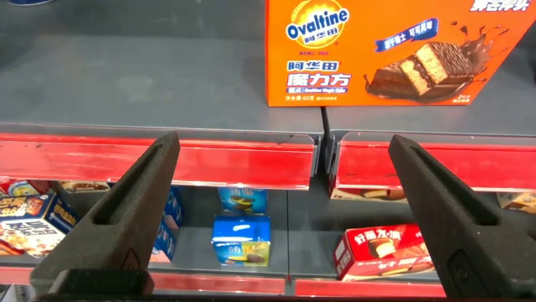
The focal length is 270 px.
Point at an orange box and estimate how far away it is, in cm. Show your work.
Location: (394, 50)
Endpoints: (265, 53), (509, 53)
Apparent span = 509 − 265 = 244 px
Physical span ≈ 17.3 cm
Depth = focal length × physical span ÷ apparent span = 270 × 17.3 ÷ 244 = 19.1 cm
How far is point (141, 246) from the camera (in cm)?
8.3
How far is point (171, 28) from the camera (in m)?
0.31
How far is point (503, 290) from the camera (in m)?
0.06
